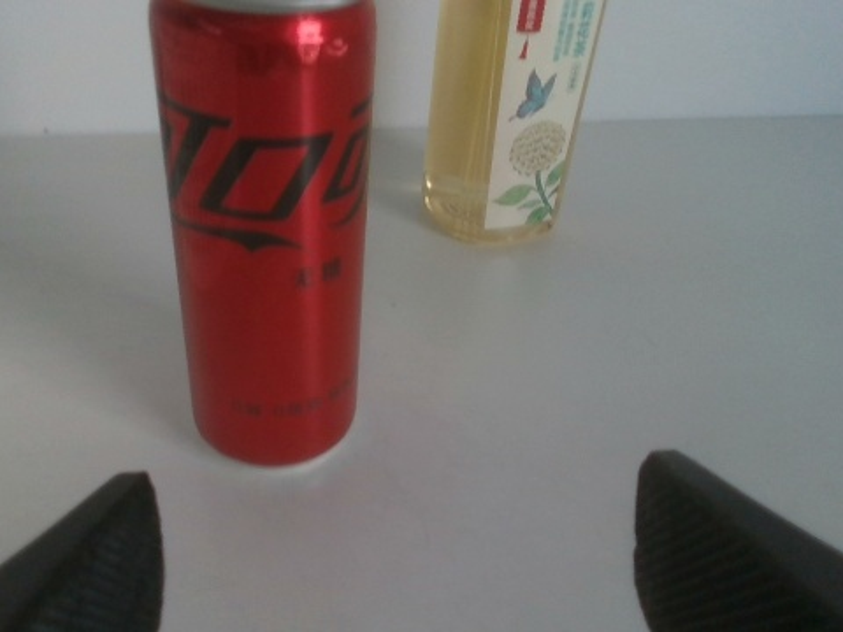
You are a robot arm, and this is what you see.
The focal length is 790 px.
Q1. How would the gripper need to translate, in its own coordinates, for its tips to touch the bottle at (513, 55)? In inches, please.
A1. right 2.0 inches, up 2.2 inches, forward 9.6 inches

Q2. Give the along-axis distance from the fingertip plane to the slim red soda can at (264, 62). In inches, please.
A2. 3.3 inches

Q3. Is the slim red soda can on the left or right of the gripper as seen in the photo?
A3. left

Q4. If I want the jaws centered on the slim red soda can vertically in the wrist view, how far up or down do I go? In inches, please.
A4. up 2.4 inches

